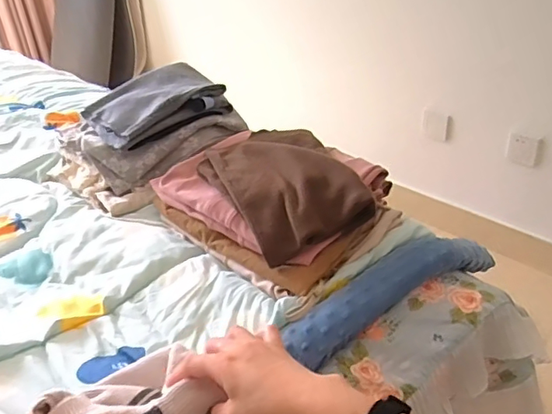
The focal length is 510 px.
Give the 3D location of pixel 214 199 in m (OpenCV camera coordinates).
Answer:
(-0.087, -0.011, 0.740)

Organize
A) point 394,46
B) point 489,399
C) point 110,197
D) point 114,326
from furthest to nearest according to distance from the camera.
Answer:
point 394,46
point 110,197
point 489,399
point 114,326

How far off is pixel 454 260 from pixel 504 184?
0.893 metres

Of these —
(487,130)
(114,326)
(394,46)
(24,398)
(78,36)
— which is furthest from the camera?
(78,36)

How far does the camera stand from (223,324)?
64.5 centimetres

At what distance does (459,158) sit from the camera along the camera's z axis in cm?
157.8

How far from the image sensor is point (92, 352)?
62.2cm

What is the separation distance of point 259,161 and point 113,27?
189.4 cm

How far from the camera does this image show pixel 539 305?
1524mm

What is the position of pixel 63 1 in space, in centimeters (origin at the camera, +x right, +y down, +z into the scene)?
(-98.3, -95.0, 236.4)

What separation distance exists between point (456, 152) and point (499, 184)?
157mm

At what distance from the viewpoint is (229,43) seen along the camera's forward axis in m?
2.233

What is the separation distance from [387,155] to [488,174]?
37.9 centimetres

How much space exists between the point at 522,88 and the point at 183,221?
0.957 m

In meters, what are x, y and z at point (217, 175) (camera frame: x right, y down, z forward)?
(-0.087, -0.046, 0.764)

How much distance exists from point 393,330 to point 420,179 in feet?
3.835

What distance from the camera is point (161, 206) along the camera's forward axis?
2.702ft

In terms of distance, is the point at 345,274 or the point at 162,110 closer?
the point at 345,274

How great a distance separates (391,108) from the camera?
171.1 centimetres

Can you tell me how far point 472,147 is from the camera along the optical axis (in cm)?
152.5

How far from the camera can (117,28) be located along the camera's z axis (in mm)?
2381

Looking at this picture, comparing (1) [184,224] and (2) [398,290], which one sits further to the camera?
(1) [184,224]

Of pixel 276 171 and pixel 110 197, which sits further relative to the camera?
pixel 110 197
